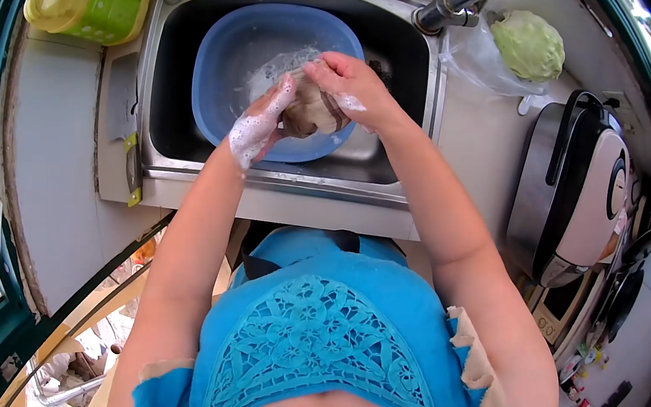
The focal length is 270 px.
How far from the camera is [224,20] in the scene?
38.4 centimetres

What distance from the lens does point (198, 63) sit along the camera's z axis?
16.11 inches

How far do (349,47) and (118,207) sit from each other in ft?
1.969

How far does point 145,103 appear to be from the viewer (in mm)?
353

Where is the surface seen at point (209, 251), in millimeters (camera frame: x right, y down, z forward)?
(-138, 57, 290)

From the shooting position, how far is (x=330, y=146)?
49.5 centimetres

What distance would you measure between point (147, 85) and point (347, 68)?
1.107 feet

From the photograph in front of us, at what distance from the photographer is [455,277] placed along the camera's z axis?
27.7 cm

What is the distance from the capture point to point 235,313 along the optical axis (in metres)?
0.215

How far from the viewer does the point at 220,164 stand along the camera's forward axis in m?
0.294

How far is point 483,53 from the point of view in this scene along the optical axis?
32.3 centimetres

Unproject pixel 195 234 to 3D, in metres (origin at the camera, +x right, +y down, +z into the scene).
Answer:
(-0.149, 0.034, 0.277)

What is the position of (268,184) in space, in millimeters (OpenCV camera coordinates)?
(-89, -30, 412)

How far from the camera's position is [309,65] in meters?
0.268

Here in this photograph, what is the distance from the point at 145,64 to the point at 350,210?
43.4 cm

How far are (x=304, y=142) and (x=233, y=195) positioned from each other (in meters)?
0.246
